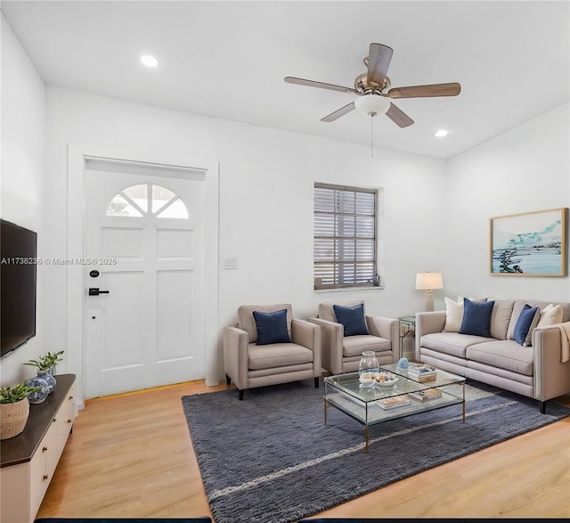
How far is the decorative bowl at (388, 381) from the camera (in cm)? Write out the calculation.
Endpoints: (375, 380), (397, 380)
Physical size: about 16.5 cm
Size in the image = 397 - 375 = 22 px
Focal length: about 350 px
Depth = focal length * physical size / size in the image = 350 * 16.5 / 22 = 262.5 cm
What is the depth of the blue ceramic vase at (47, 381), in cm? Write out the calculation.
Endpoints: (39, 371), (52, 392)
Physical size: about 16.3 cm
Size in the image = sqrt((52 - 39)^2 + (392 - 371)^2) = 25 px
Depth = focal length * physical size / size in the image = 350 * 16.3 / 25 = 228.2 cm
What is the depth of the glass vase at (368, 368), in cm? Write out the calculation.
Endpoints: (370, 350), (366, 386)
Physical size: about 26.8 cm
Size in the image = sqrt((370 - 366)^2 + (386 - 350)^2) = 36 px
Depth = focal length * physical size / size in the image = 350 * 26.8 / 36 = 260.6 cm
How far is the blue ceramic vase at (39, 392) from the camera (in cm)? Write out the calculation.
Endpoints: (36, 376), (36, 404)
Physical size: about 17.4 cm
Size in the image = 404 - 376 = 28 px
Depth = focal length * physical size / size in the image = 350 * 17.4 / 28 = 217.5 cm
